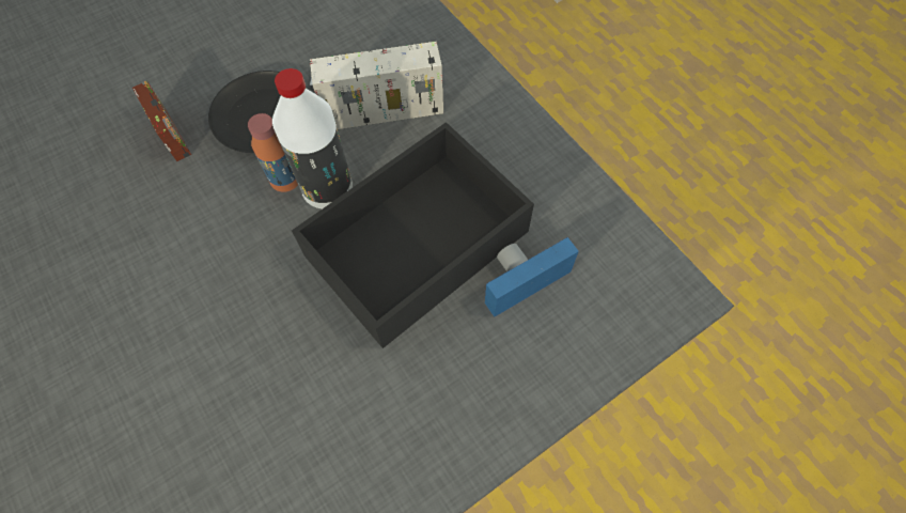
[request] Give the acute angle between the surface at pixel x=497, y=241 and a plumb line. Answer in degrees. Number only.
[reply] 1
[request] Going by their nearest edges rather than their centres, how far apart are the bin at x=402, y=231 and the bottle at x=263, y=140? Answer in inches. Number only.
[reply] 3.7
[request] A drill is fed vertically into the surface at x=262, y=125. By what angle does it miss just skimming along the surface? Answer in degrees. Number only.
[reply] 89
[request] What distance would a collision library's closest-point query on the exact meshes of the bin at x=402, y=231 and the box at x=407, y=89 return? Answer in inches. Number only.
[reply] 2.8
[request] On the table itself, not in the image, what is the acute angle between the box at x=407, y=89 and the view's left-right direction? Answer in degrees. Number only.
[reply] 10
